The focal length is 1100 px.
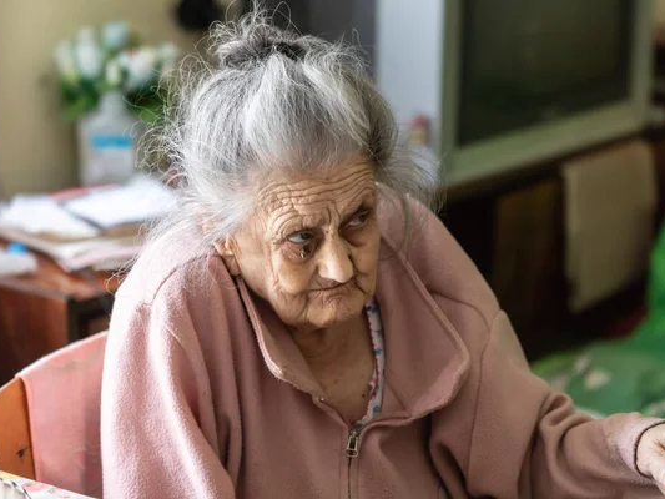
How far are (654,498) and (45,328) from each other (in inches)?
44.0

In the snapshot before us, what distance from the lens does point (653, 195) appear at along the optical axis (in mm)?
3391

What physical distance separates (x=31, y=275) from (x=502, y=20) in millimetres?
1444

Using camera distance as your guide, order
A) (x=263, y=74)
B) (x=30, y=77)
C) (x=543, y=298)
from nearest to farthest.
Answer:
(x=263, y=74) → (x=30, y=77) → (x=543, y=298)

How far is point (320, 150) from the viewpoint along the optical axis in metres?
1.31

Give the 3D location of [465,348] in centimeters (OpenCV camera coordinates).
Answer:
(18, 13, 148)

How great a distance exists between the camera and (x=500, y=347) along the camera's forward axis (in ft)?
4.94

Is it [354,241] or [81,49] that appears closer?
[354,241]

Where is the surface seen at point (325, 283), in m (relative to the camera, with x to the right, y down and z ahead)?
(-0.01, 0.04, 1.36)

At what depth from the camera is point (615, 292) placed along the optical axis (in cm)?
339

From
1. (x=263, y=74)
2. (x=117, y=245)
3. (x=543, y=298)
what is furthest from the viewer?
(x=543, y=298)

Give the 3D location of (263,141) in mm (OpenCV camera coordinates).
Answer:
(-80, -126, 1288)

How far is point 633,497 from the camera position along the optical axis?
55.6 inches

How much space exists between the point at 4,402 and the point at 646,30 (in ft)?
8.62

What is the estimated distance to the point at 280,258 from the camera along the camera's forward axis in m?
1.34

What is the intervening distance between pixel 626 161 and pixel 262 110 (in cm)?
220

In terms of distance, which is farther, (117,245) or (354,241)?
(117,245)

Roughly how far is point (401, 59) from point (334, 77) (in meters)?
1.51

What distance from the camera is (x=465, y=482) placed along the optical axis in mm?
1519

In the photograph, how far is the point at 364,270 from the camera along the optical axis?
138cm

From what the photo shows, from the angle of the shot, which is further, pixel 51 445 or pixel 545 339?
pixel 545 339

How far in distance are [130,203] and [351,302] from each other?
102 centimetres

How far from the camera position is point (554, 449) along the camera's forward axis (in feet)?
4.81
